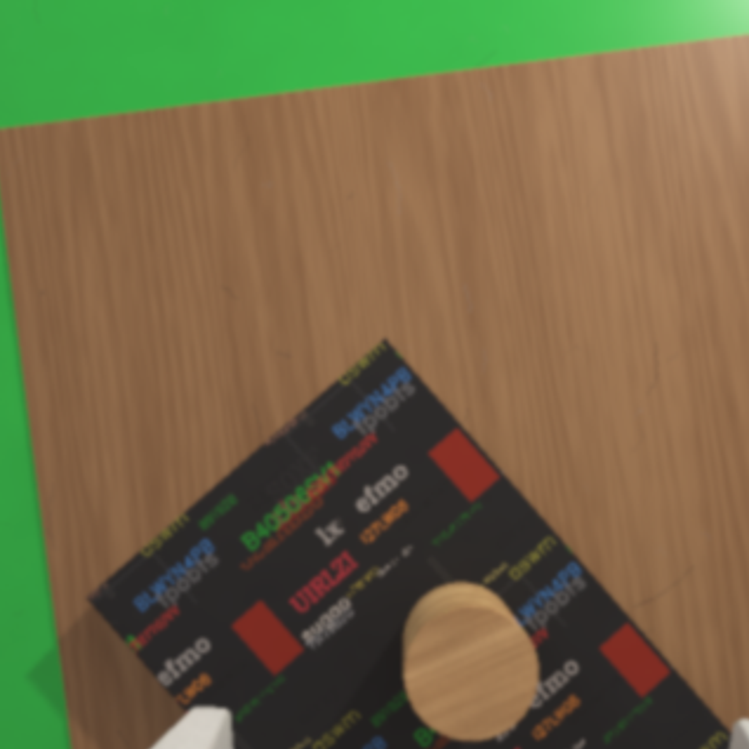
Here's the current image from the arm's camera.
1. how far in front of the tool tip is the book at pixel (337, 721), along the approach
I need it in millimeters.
106 mm
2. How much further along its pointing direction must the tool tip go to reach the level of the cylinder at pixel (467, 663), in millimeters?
73 mm
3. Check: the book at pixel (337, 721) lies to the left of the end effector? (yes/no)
Yes
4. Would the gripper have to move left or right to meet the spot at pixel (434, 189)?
Left
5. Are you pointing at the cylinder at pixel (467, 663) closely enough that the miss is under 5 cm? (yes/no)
Yes
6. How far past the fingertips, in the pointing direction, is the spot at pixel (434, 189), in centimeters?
19.9 cm
